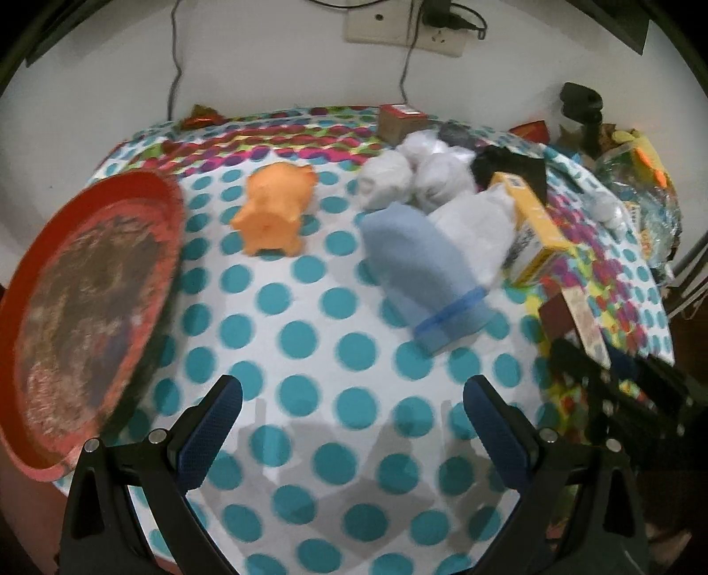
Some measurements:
Is the surface at (374,419) at less than 10 cm from the camera?
a. Yes b. No
b. No

20 cm — is the surface at (453,461) closer than that to the camera?
a. Yes b. No
a. Yes

closer to camera: the surface at (205,158) or the surface at (280,178)?
a. the surface at (280,178) b. the surface at (205,158)
a. the surface at (280,178)

Would you say the surface at (199,504) is behind the surface at (558,428), depth-wise, from the camera's view?
a. Yes b. No
b. No

Depth to the surface at (501,442), please.
a. 7.4 cm b. 1.6 cm c. 3.4 cm d. 0.7 cm
a. 7.4 cm

Determine the distance from the surface at (558,428) to the surface at (374,419).
a. 64.4 cm b. 29.5 cm c. 13.5 cm d. 140.5 cm
c. 13.5 cm

what's the real distance the surface at (280,178) to the surface at (205,158)
a. 34.4 cm b. 18.2 cm
b. 18.2 cm

